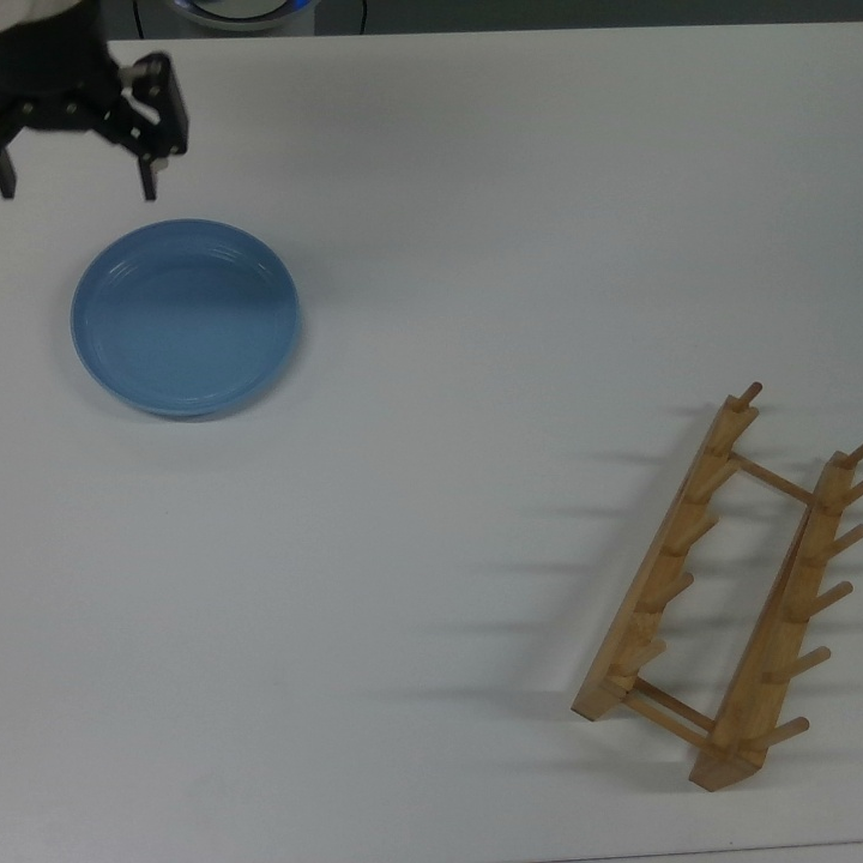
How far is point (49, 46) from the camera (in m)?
0.566
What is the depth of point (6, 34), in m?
0.555
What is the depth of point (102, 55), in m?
0.601
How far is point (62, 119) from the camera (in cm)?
64.1
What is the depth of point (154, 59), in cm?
62.4
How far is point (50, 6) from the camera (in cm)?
54.0
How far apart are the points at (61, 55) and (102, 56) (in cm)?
3.3
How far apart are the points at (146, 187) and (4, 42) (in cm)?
15.0
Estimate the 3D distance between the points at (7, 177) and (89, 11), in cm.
15.8
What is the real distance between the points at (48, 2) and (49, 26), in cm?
2.0
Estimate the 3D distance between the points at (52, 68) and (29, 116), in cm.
5.9
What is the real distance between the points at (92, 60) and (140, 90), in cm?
4.4
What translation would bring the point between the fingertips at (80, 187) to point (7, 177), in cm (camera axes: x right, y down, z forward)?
-4.3, -0.2, -1.7
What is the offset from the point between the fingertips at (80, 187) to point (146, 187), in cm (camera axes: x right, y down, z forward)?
4.6, 0.4, -1.6
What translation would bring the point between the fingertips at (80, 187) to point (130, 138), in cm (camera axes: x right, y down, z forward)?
4.3, -1.7, -5.5
